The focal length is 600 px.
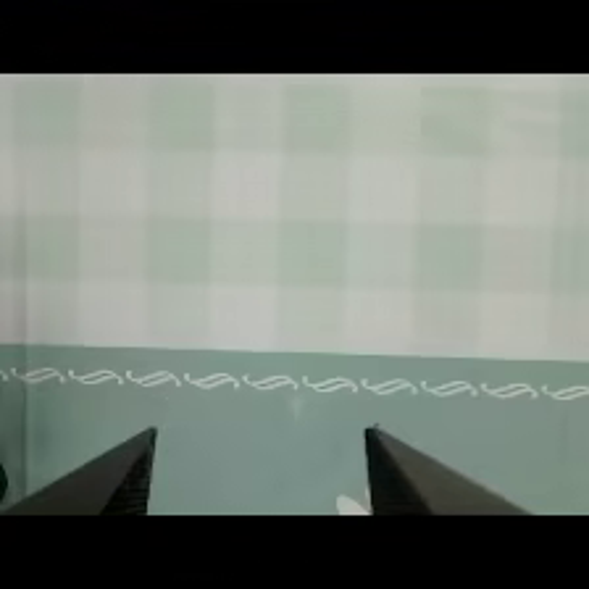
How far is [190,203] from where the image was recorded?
0.36 meters

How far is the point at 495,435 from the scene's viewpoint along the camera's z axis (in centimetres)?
36.7

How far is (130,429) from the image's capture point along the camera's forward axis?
37.1 centimetres

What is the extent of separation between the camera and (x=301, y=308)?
36.7 centimetres

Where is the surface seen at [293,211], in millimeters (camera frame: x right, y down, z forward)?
(23, -70, 365)

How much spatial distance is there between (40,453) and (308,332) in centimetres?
18.2

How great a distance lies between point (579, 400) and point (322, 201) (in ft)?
0.65

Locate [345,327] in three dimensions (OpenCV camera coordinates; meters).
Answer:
(0.055, 0.000, 0.367)

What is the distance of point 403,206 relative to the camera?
365 millimetres

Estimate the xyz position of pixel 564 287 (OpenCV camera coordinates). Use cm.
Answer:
(18.6, -2.4, 36.4)

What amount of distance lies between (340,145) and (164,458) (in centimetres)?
21.9

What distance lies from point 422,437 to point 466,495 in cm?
23.3

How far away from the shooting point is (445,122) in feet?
1.19

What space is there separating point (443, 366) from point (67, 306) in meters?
0.23

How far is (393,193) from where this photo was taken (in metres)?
0.36

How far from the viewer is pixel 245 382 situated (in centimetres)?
36.9

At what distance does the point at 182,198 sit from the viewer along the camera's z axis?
0.36 m

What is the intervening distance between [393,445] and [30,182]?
28.5cm
